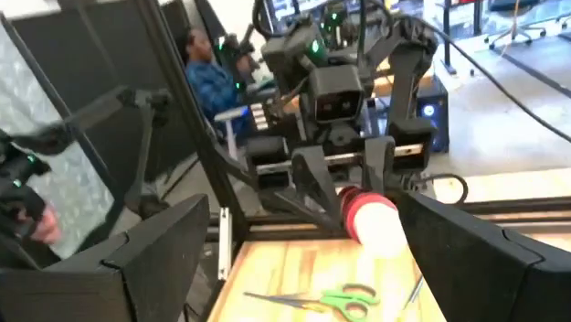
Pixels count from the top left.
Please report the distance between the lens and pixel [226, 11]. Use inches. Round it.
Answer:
Roughly 164 in.
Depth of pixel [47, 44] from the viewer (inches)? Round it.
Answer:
Roughly 94 in.
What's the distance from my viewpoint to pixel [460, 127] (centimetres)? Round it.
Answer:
Roughly 254 cm.
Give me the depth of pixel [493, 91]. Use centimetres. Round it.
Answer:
Roughly 296 cm.
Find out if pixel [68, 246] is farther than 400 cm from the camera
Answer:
No.
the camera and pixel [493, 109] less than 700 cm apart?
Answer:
Yes.
